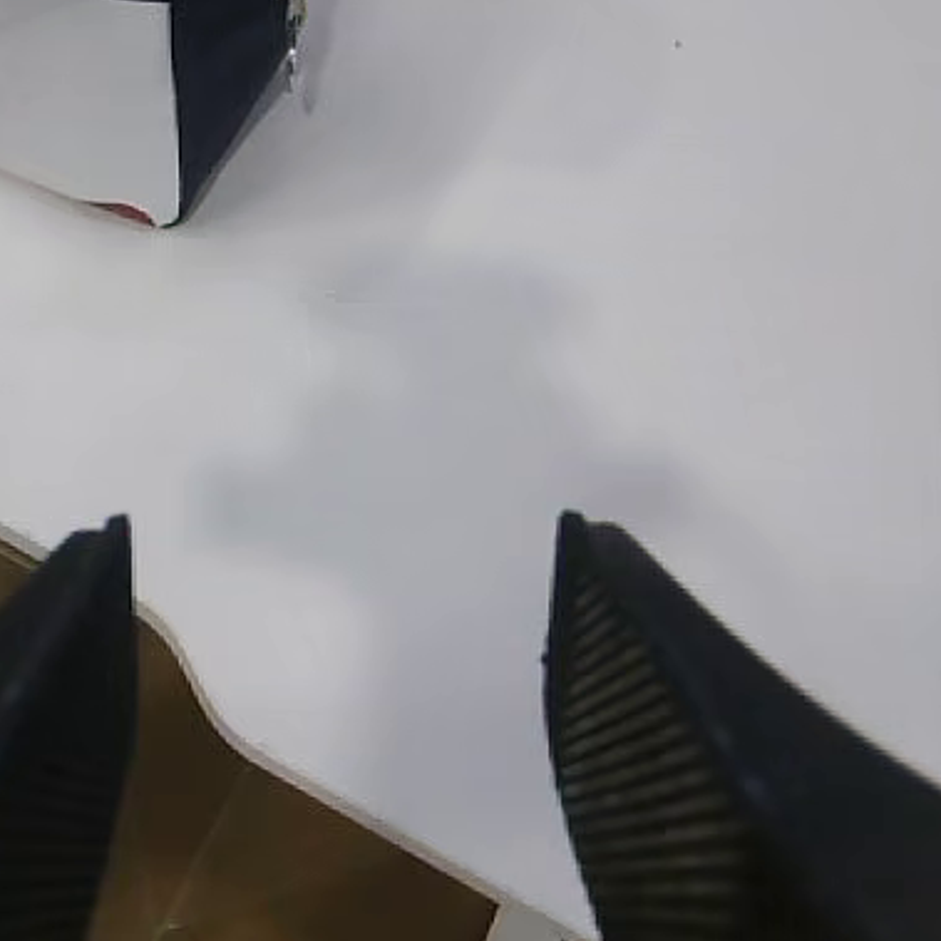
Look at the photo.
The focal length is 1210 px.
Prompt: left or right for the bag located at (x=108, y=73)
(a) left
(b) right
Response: a

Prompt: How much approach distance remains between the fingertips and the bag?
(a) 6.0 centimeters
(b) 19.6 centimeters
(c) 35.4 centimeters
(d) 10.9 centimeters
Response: c

